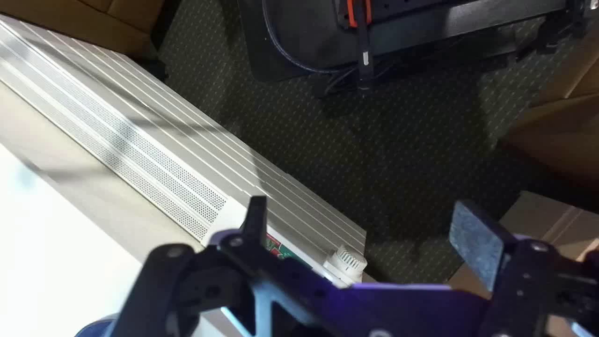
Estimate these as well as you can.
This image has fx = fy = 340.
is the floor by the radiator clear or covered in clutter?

The patch of floor beside the radiator is clear.

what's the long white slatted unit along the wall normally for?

It's a radiator, normally used to heat the room.

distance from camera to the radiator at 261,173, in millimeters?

1039mm.

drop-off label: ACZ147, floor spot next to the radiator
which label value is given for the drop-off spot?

The drop-off label is ACZ147.

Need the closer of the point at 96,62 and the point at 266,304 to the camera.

The point at 266,304.

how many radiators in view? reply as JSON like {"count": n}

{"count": 1}

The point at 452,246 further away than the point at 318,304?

Yes.

